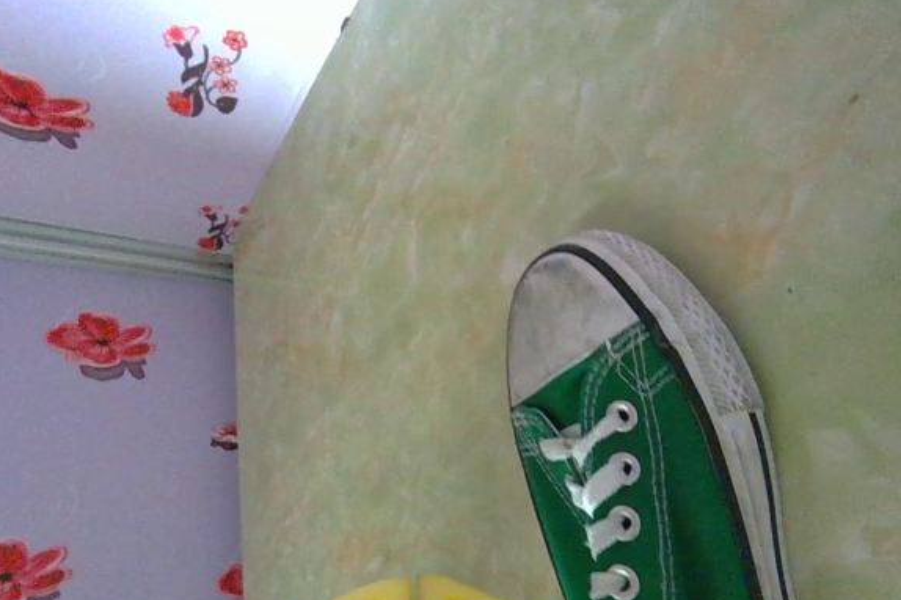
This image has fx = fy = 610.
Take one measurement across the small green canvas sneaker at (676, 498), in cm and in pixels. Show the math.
Actual size ≈ 8.2 cm
Edges: (544, 532), (772, 474)
Size in the image = √((772 − 544)² + (532 − 474)²) = 235 px
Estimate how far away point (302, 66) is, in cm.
55.0
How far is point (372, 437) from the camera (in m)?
0.416
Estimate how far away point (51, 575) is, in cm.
63.3
